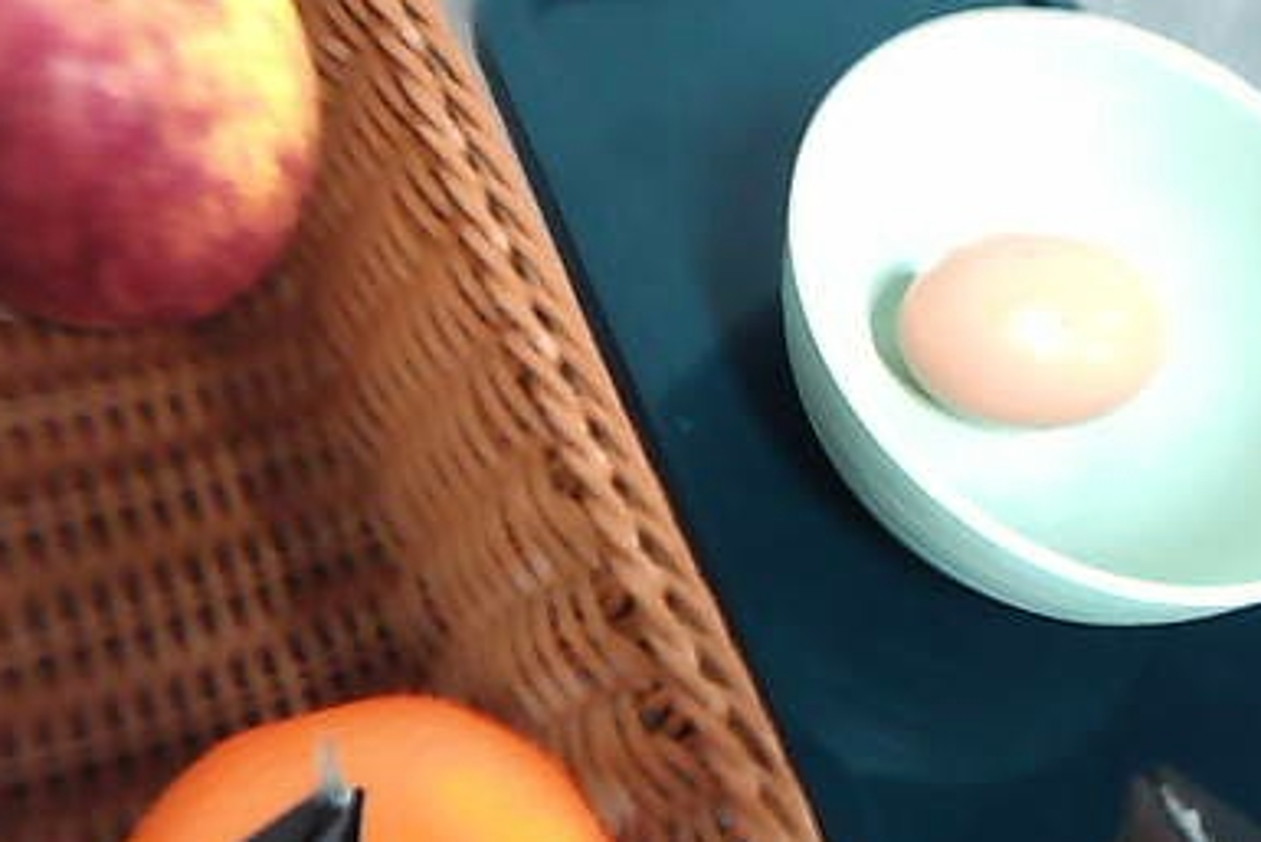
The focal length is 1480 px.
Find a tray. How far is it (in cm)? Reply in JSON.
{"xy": [964, 732], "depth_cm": 31.1}
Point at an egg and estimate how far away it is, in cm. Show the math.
Pixel: (1030, 329)
Endpoints: (899, 329), (1164, 329)
Apparent span = 1164 - 899 = 265 px
Physical span ~ 6.0 cm
Distance from the camera = focal length * physical span / apparent span = 1480 * 6.0 / 265 = 33.5 cm
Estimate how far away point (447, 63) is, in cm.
27.1
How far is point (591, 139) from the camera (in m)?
0.351
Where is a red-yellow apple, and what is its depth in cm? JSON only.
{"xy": [90, 67], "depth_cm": 23.0}
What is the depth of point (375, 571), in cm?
27.9
